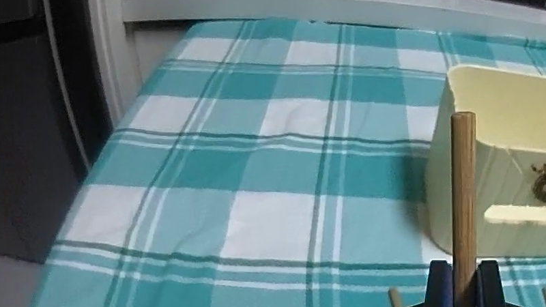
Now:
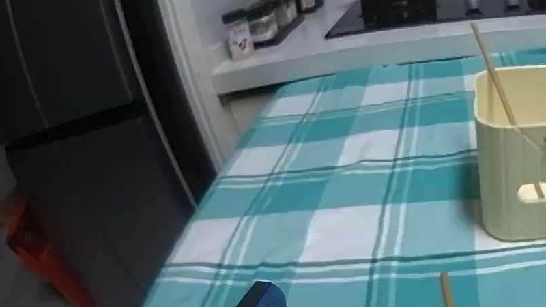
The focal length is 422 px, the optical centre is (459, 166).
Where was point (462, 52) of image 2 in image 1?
[396, 22]
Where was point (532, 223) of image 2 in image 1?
[489, 242]
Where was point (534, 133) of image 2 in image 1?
[523, 157]
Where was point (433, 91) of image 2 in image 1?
[365, 60]
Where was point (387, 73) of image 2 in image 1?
[314, 30]
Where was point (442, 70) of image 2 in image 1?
[375, 38]
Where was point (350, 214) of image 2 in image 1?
[279, 201]
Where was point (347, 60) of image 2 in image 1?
[271, 7]
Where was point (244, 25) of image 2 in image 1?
out of view
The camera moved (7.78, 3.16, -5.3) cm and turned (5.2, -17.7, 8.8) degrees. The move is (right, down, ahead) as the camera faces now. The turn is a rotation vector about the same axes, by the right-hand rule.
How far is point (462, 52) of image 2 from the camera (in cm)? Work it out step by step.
In image 1: (396, 22)
Lens distortion: too large to triangulate
Depth: about 79.3 cm
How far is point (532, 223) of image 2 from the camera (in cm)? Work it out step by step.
In image 1: (489, 242)
Lens distortion: small
Without the rotation = (489, 242) rotated by (-5.2, 17.7, -8.8) degrees = (645, 273)
Disparity in x = 645 - 532 = 113 px
Pixels from centre = 645 - 459 = 186 px
Depth = (focal length * move right - pixels from centre * move ahead) / disparity = (422 * 7.78 - 186 * (-5.3)) / 113 = (3283.16 - (-985.8)) / 113 = 4268.96 / 113 = 37.8 cm
